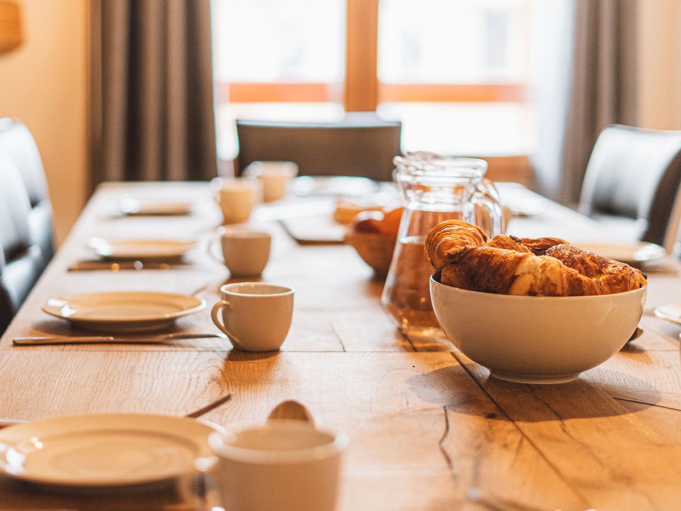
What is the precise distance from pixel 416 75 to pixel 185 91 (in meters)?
1.02

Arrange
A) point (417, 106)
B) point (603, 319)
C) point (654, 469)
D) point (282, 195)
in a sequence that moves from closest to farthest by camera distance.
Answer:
point (654, 469) < point (603, 319) < point (282, 195) < point (417, 106)

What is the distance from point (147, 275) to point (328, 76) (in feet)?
7.93

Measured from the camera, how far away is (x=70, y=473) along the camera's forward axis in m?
0.59

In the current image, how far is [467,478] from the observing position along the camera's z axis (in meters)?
0.63

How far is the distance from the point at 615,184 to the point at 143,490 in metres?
1.93

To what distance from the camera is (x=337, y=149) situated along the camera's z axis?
2719 mm

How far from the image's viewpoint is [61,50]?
128 inches

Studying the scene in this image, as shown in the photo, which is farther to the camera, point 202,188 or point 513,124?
point 513,124

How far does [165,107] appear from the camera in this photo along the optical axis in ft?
10.7

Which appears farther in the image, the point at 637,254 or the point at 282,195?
the point at 282,195

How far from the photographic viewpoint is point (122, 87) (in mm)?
3185

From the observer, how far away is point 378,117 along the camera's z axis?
3.57 m

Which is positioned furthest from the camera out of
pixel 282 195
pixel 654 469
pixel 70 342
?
pixel 282 195

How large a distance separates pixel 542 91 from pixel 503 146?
1.15 ft

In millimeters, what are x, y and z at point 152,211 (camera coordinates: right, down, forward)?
(-431, -101, 2031)

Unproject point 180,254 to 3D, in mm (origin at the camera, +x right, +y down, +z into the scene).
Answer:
(-271, -2, 1497)

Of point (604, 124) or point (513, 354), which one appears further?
point (604, 124)

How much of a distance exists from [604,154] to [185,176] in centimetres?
157

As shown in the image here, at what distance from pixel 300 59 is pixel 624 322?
299 centimetres

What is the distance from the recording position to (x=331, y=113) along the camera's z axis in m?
3.68

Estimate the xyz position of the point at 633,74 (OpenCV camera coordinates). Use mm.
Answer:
(1134, -702, 3475)

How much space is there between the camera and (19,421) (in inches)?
27.7
